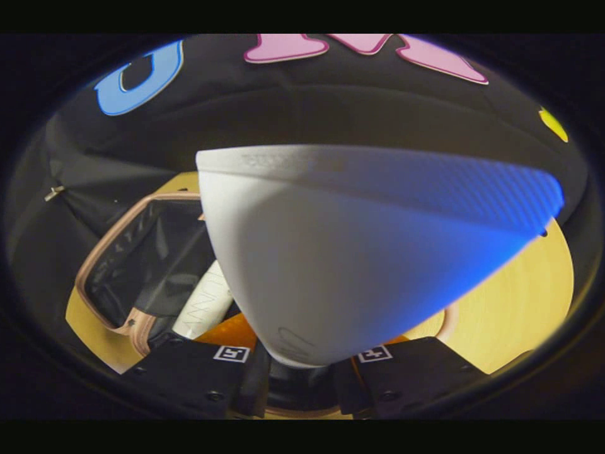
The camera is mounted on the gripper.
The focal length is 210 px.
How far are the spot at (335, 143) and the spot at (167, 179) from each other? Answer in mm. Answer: Looks like 533 mm.
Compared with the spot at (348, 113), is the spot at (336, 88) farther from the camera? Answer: no
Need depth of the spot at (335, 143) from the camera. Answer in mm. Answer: Approximately 333 mm.
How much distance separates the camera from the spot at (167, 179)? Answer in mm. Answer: 528 mm from the camera.
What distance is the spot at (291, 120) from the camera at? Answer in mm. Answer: Its depth is about 302 mm.
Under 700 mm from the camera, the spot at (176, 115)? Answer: yes
